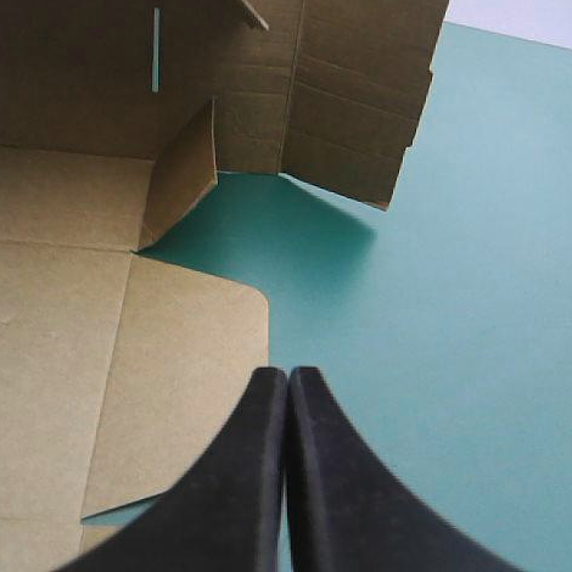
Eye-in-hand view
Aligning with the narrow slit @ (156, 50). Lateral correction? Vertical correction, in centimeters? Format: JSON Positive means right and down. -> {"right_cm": -7.7, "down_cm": -5.8}
